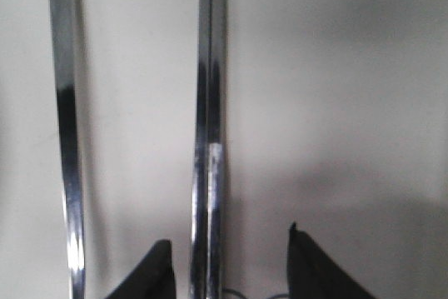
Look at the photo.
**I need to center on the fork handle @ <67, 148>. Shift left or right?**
left

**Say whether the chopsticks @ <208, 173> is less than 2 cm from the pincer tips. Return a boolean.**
false

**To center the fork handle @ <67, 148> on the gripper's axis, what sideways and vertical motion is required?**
0.059 m left, then 0.022 m up

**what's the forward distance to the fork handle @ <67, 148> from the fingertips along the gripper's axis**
0.039 m

